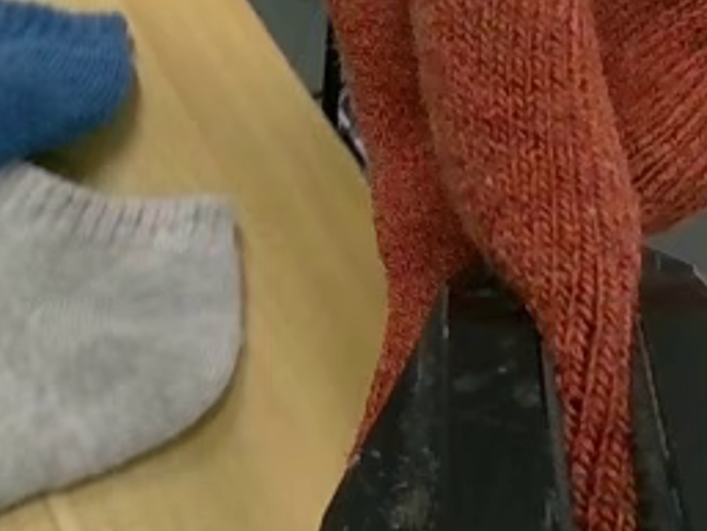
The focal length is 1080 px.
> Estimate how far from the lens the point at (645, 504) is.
It's about 6.7 centimeters away.
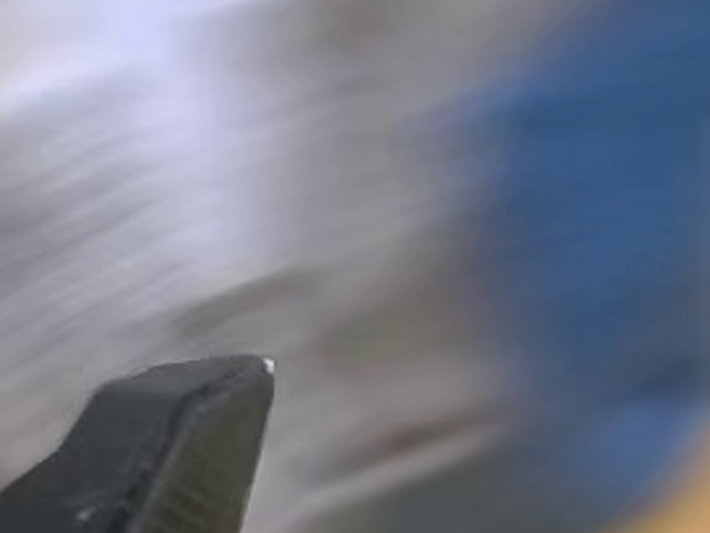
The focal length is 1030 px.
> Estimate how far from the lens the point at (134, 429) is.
It's about 7.8 centimeters away.
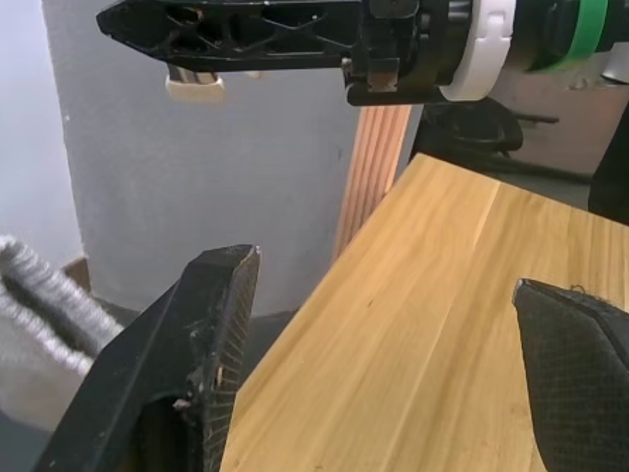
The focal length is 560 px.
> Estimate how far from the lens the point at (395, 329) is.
It's about 41.4 centimeters away.
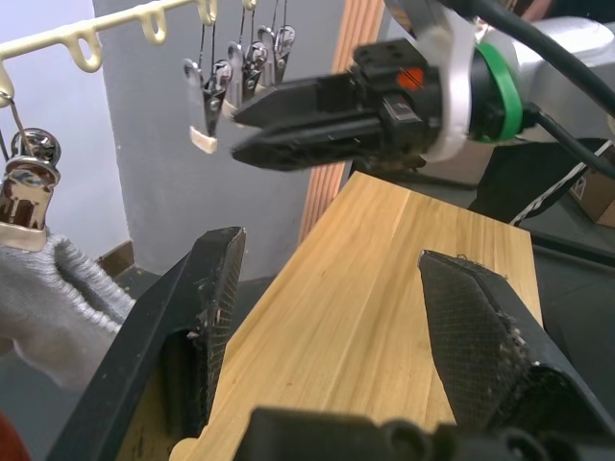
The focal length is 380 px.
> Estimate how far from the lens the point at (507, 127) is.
It's about 18.4 centimeters away.
